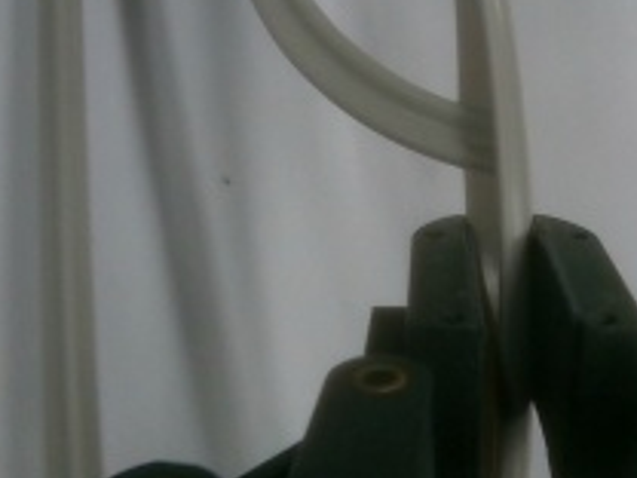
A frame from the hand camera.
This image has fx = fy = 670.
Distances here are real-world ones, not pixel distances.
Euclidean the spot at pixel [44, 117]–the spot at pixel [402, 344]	146 mm
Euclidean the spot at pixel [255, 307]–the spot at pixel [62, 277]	49 mm
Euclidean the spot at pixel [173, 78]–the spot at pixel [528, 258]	138 mm
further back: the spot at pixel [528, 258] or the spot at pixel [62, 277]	The spot at pixel [62, 277]
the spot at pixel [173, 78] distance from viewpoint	197 mm
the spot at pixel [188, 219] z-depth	193 mm
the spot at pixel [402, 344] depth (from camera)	75 mm
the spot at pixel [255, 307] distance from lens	193 mm
